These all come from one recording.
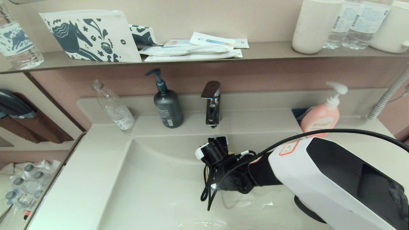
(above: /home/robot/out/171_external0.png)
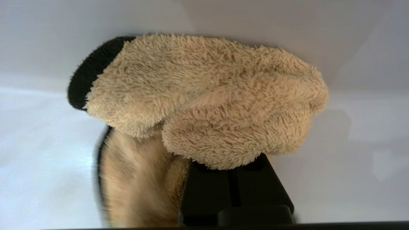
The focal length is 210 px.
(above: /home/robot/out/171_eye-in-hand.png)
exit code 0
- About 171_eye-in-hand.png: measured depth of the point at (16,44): 118 millimeters
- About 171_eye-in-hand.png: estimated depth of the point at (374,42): 99 millimeters
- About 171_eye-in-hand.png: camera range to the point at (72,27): 110 millimeters
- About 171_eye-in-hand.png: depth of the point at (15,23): 109 millimeters
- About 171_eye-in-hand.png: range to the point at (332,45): 105 millimeters
